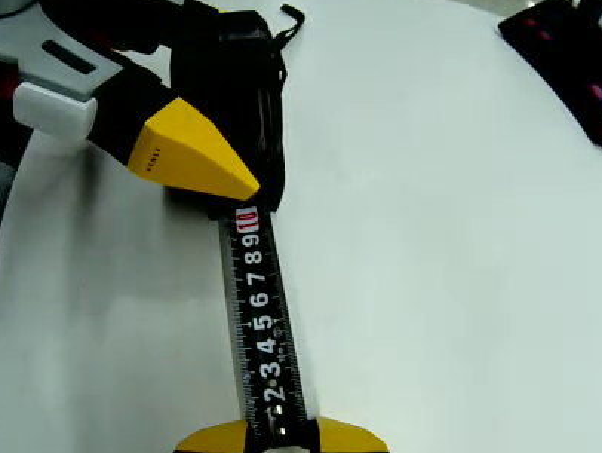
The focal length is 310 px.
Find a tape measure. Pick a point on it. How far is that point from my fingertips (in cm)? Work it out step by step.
Where the fingertips would meet: at (290, 408), depth ≈ 12.5 cm
Tape measure: at (264, 346), depth ≈ 11.6 cm
Ahead = object depth - fingertip depth = 11.6 - 12.5 = -0.9 cm
Right of the fingertips ≈ -1.0 cm
Down from the fingertips ≈ -3.0 cm
Distance = √(ahead² + right² + down²) = √((-0.9)² + (-1.0)² + (-3.0)²) = 3.3 cm
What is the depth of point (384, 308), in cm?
14.2
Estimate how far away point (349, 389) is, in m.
0.129
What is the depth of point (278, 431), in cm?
10.5
